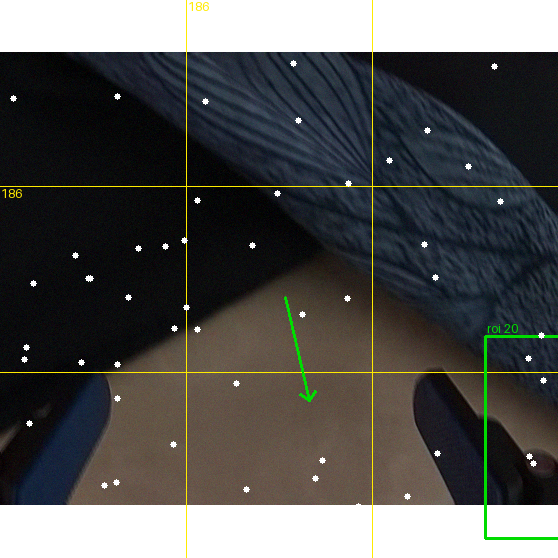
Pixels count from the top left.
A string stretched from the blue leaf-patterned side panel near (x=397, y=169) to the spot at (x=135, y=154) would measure 0.091 m.
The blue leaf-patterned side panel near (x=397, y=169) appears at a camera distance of 0.110 m.
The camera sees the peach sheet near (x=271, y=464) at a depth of 0.130 m.
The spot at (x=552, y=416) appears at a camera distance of 0.141 m.
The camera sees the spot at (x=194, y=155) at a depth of 0.144 m.
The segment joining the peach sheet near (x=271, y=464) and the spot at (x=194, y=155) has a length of 0.108 m.
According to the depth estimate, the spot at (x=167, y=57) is 0.111 m from the camera.
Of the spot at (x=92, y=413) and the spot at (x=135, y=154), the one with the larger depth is the spot at (x=135, y=154).
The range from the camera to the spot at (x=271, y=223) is 0.143 m.
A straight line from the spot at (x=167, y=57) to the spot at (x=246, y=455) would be 0.125 m long.
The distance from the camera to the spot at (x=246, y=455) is 0.130 m.
